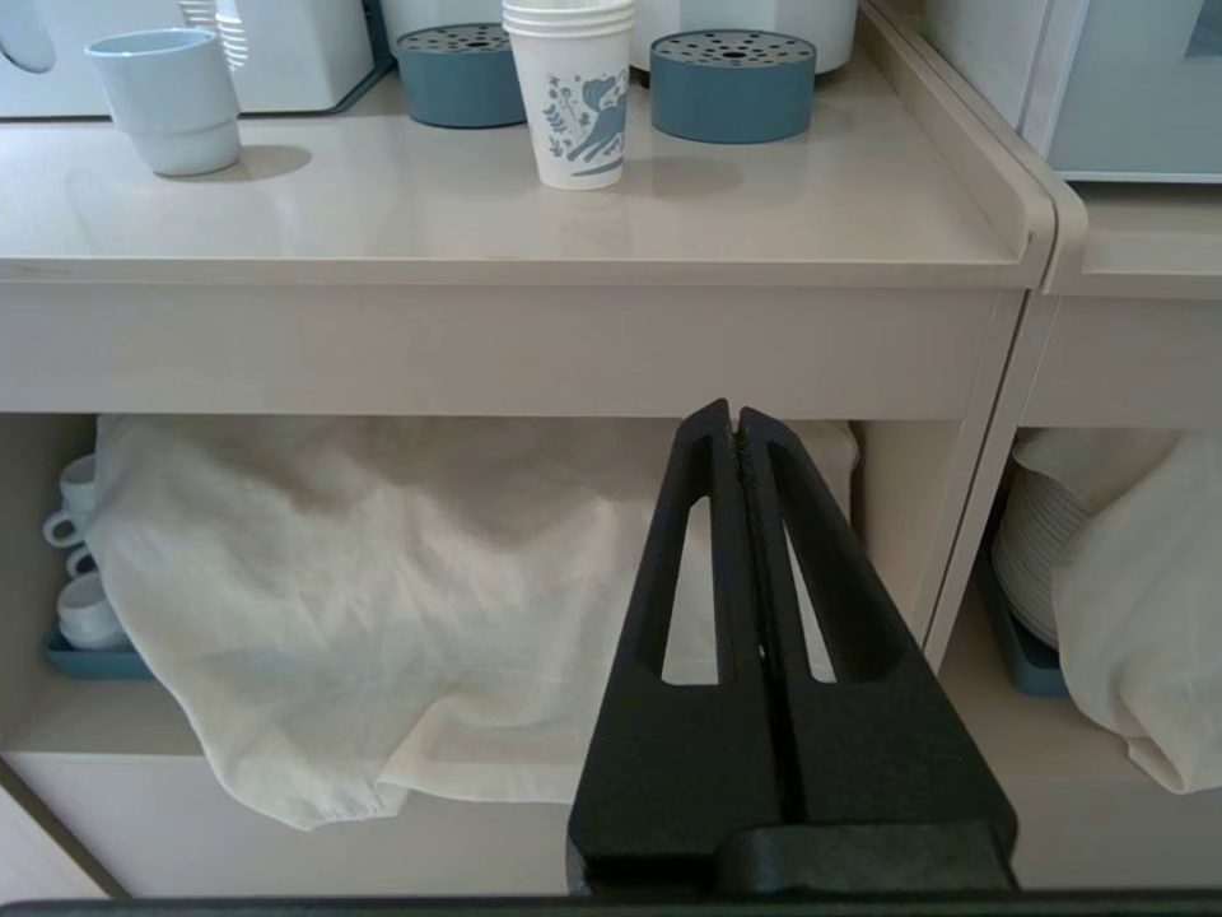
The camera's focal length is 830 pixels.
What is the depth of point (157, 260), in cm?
43.7
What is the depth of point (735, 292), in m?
0.440
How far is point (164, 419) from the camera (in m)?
0.781
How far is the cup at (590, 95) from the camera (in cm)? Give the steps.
Real span ≈ 6.1 cm
Endpoints: (521, 95), (628, 95)
Span in pixels = 628 - 521 = 107 px
Depth = focal length · real span / span in pixels = 830 · 6.1 / 107 = 47.3 cm
